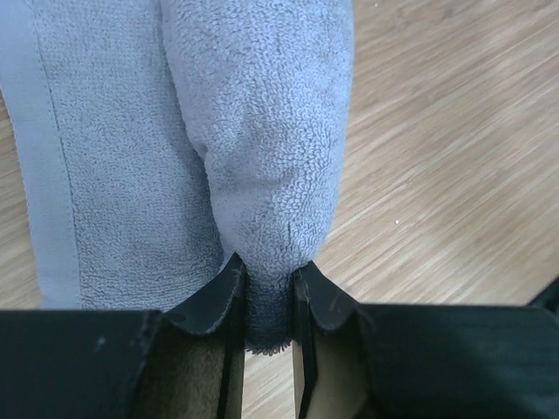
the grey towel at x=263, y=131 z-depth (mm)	103
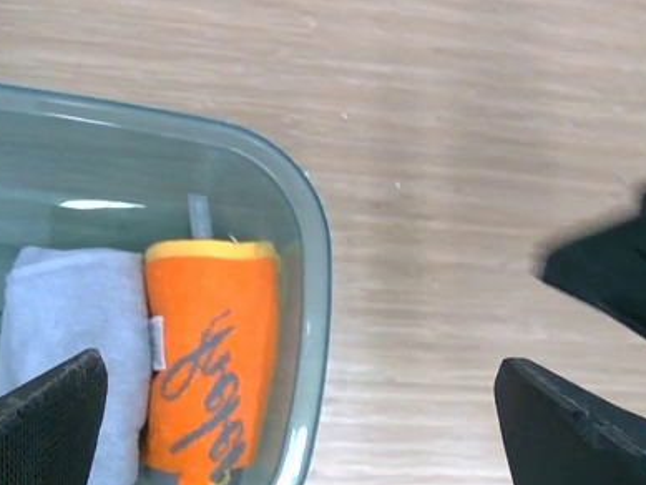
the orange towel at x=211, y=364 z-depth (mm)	361
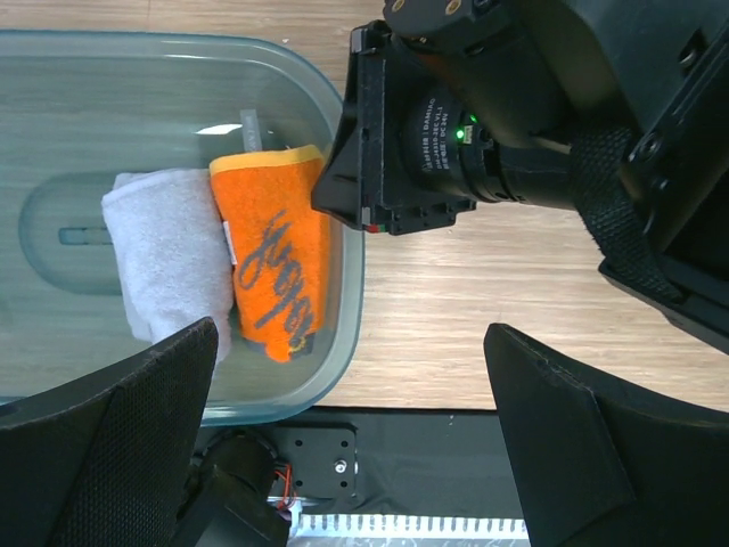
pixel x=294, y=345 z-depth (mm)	320
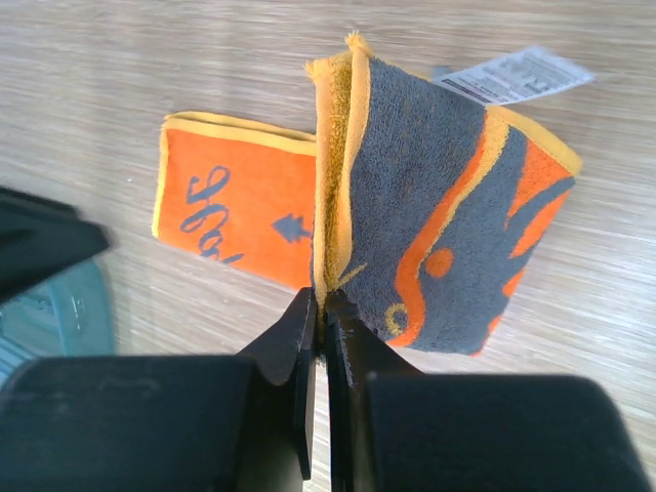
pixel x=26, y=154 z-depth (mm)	475
